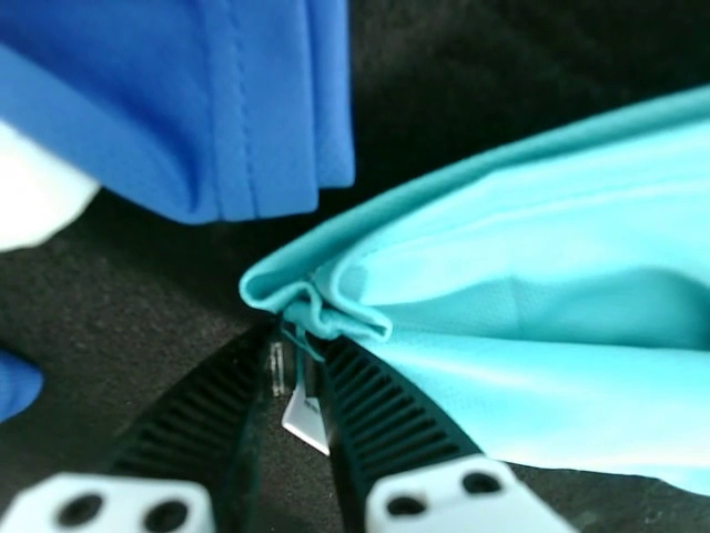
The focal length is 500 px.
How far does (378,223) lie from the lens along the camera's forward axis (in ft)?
0.416

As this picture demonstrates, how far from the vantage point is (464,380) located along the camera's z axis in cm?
14.9

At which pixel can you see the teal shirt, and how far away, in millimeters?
(533, 289), 142 millimeters

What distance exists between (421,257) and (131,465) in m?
0.083

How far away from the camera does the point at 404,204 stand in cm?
12.4

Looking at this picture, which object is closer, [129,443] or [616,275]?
[129,443]

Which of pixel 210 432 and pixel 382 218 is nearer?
pixel 210 432

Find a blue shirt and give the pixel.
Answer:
(223,100)

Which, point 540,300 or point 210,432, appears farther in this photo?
point 540,300

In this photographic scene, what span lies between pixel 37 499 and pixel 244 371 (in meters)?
0.045

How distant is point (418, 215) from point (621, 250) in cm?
5.9

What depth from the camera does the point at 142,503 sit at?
0.071 metres

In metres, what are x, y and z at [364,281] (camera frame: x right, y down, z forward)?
(0.003, 0.004, 0.134)

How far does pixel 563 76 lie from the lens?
0.121 m

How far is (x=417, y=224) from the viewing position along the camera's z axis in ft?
0.415

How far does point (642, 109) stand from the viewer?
12.1 centimetres

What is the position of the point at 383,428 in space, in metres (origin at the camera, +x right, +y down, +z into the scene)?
(0.005, 0.029, 0.092)

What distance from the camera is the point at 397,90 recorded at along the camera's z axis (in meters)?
0.122
